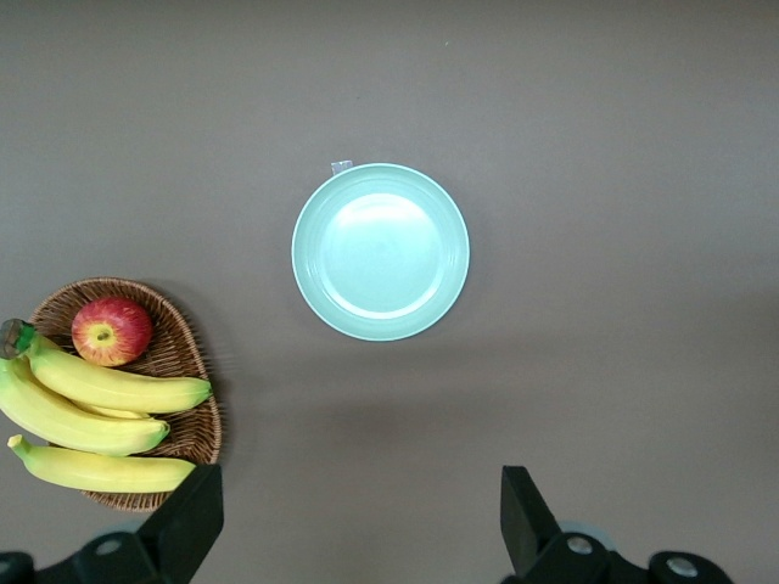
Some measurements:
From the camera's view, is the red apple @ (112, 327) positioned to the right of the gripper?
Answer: nope
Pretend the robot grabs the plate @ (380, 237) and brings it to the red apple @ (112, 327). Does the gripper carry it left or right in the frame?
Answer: left
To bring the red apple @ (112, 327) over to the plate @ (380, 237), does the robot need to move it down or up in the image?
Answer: up
